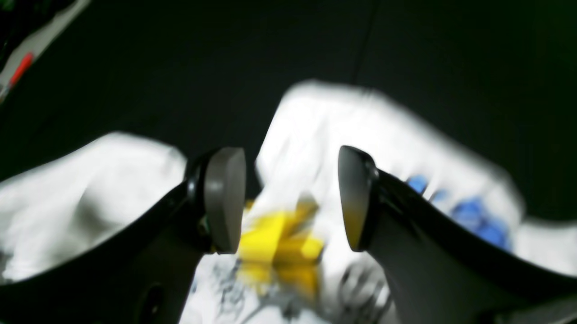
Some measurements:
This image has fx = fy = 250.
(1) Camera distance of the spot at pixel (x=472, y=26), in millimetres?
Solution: Seen from the camera, the spot at pixel (x=472, y=26) lies at a depth of 318 millimetres.
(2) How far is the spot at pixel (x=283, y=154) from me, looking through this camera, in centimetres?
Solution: The spot at pixel (x=283, y=154) sits 28.1 centimetres from the camera.
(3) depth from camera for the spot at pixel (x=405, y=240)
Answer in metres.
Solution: In camera coordinates, the spot at pixel (x=405, y=240) has a depth of 0.066 metres.
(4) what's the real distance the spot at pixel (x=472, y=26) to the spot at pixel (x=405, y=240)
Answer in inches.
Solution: The Euclidean distance from the spot at pixel (x=472, y=26) to the spot at pixel (x=405, y=240) measures 15.0 inches.
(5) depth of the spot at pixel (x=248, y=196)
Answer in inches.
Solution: In this image, the depth of the spot at pixel (x=248, y=196) is roughly 10.4 inches.
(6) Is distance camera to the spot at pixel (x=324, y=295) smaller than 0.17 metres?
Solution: No.
